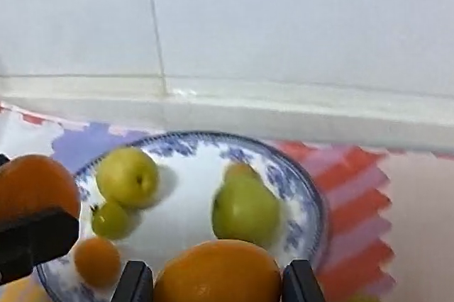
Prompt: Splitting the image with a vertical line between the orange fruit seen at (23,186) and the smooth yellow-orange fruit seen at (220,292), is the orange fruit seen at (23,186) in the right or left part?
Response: left

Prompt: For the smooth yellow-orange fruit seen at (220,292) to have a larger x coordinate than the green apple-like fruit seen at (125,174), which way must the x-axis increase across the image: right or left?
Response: right

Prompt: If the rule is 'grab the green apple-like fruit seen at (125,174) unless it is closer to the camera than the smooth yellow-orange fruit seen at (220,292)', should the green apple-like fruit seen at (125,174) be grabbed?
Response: yes

